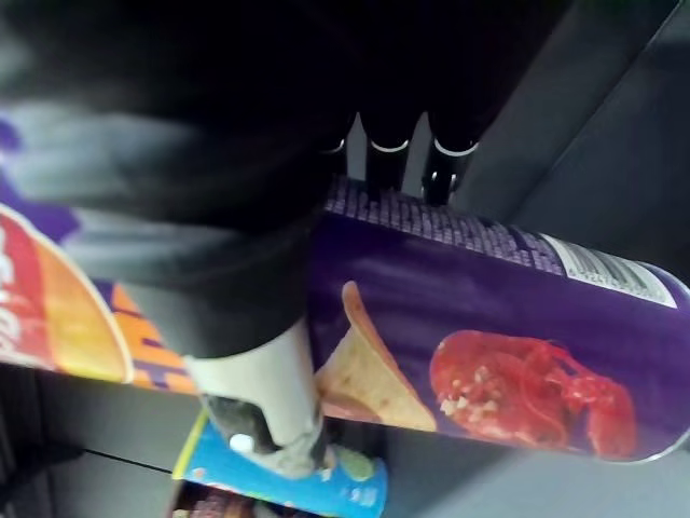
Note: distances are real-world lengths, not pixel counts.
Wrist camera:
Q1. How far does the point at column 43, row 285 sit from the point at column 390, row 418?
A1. My estimate is 0.095 m.

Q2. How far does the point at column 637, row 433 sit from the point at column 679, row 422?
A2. My estimate is 0.014 m.

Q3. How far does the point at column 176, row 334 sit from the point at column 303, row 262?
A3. My estimate is 0.028 m.

